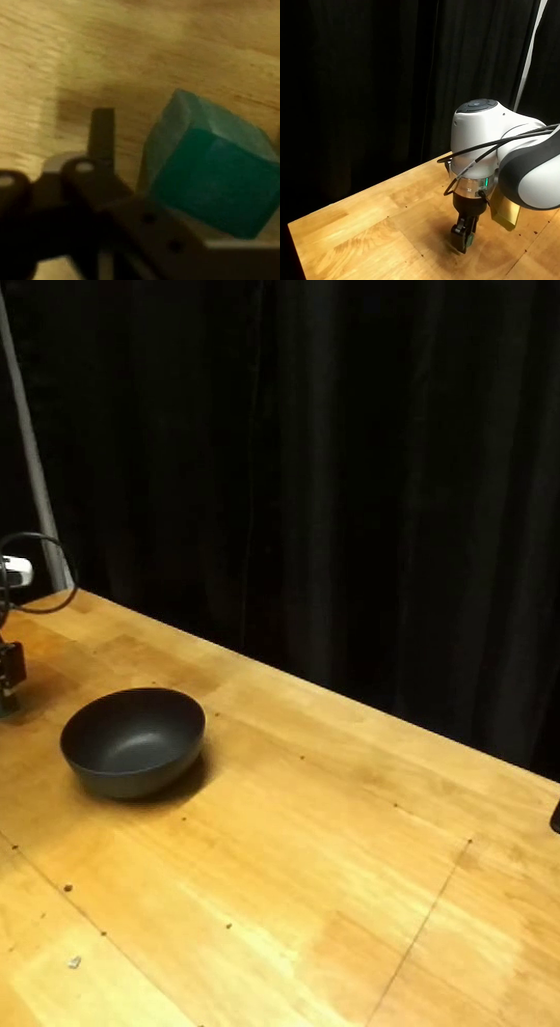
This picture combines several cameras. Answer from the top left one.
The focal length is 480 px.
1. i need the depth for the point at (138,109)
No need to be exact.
18 centimeters
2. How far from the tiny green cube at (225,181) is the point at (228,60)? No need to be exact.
5 centimeters
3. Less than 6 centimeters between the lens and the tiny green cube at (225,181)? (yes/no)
no
